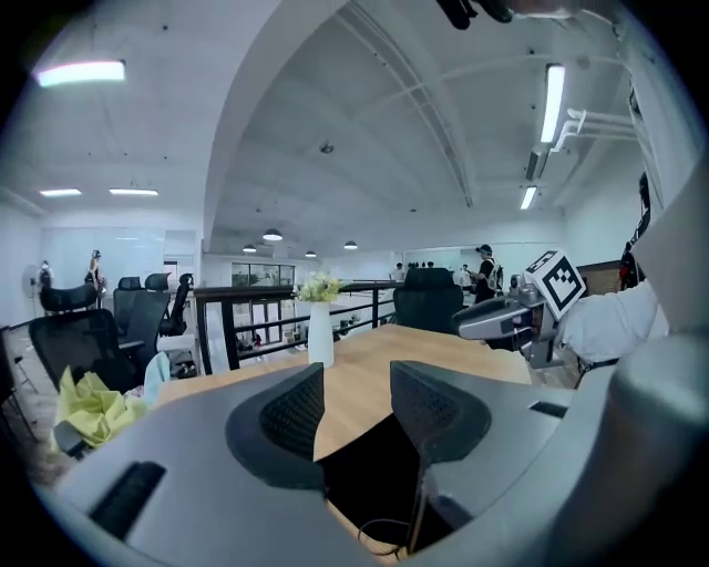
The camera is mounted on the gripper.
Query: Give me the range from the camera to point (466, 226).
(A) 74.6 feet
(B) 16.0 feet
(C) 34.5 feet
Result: (B)
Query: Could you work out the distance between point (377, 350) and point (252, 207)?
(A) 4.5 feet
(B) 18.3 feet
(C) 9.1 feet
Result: (B)
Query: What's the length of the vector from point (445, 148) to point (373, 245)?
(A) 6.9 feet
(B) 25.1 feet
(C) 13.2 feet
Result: (C)
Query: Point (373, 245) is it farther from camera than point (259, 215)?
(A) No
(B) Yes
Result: (B)
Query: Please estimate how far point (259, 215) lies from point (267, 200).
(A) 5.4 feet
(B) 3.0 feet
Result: (B)
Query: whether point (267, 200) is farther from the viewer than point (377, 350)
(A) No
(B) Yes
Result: (B)
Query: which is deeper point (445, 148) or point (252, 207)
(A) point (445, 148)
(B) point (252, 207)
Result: (B)
